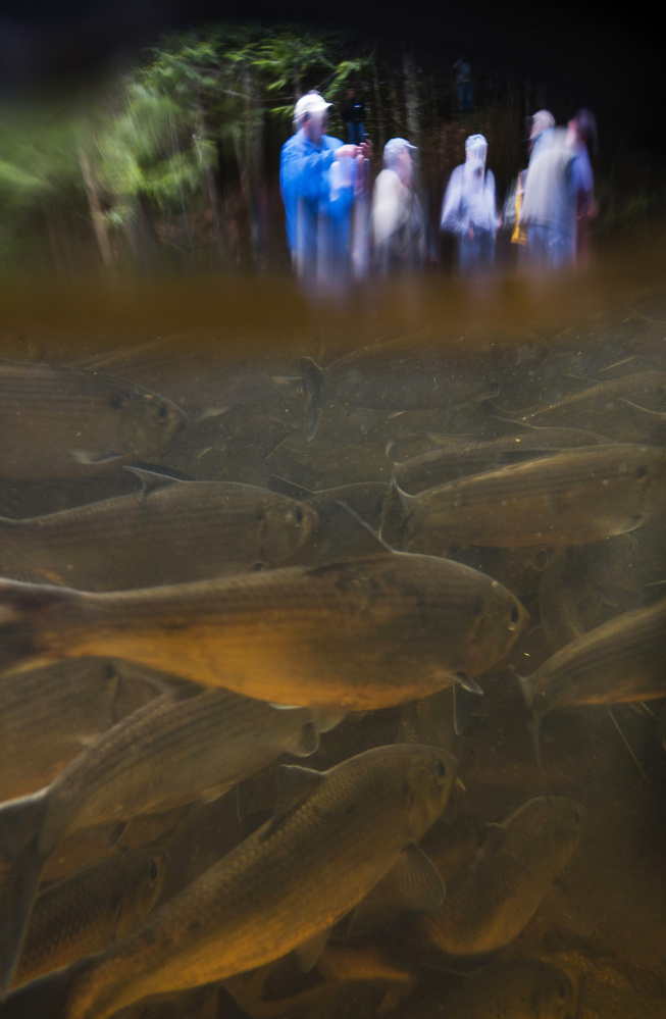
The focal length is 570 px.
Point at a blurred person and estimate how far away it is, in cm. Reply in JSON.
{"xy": [318, 192], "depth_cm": 453.9}
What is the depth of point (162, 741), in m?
4.734
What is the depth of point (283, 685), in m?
4.313
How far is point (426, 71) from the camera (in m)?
4.110
